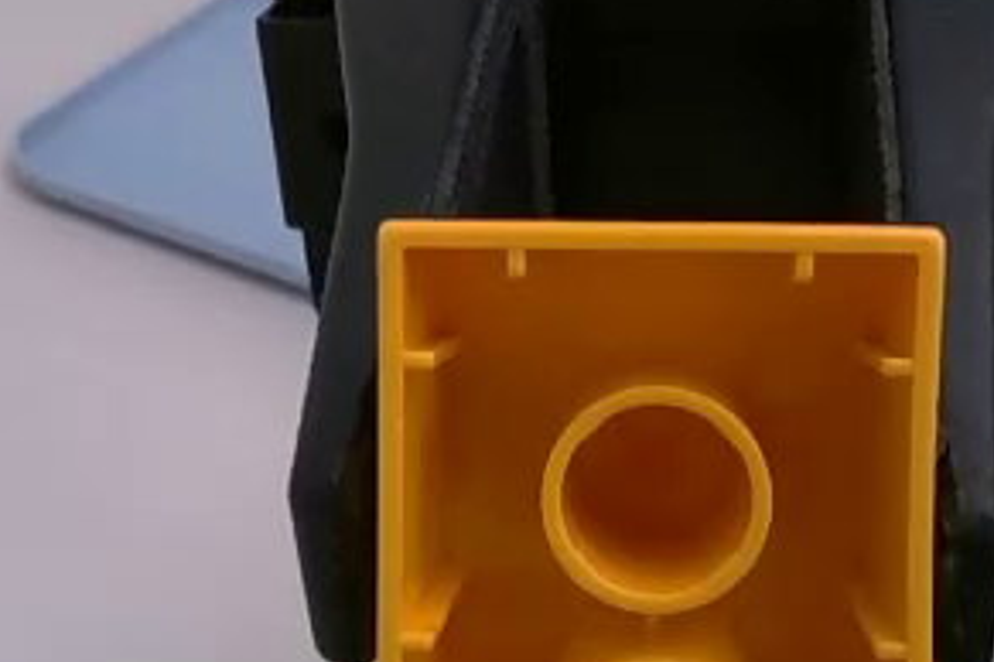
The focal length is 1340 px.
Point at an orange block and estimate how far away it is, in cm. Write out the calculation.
Position in the image: (660, 431)
Edge pixels: (380, 658), (930, 658)
Apparent size = 930 - 380 = 550 px
True size: about 3.0 cm
Depth = focal length * true size / apparent size = 1340 * 3.0 / 550 = 7.3 cm
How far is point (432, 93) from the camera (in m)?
0.105
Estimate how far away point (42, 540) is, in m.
0.413
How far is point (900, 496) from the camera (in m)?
0.074
